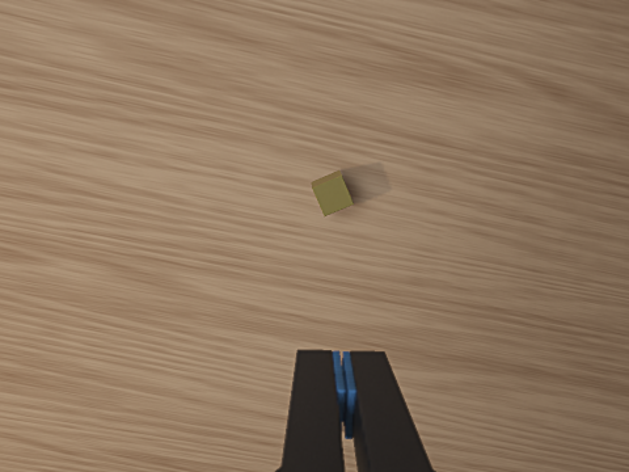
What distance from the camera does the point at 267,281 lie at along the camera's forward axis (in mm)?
324

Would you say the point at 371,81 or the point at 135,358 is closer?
the point at 371,81

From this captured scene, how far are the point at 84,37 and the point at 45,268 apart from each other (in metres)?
0.17

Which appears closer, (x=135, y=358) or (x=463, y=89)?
(x=463, y=89)

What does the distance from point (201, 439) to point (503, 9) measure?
1.328 ft

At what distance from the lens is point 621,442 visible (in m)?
0.38

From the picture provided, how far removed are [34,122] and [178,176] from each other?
103 millimetres

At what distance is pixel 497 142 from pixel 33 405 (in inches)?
16.92

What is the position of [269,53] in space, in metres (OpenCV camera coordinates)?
(-0.030, -0.119, 0.273)

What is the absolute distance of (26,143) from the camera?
0.939 feet

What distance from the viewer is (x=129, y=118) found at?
283 mm

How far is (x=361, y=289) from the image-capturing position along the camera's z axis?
1.077ft

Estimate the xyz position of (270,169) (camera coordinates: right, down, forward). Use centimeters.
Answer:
(-3.1, -4.7, 29.7)

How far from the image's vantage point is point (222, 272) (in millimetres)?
321

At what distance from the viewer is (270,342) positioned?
0.34m

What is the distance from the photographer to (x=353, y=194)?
30.5 cm
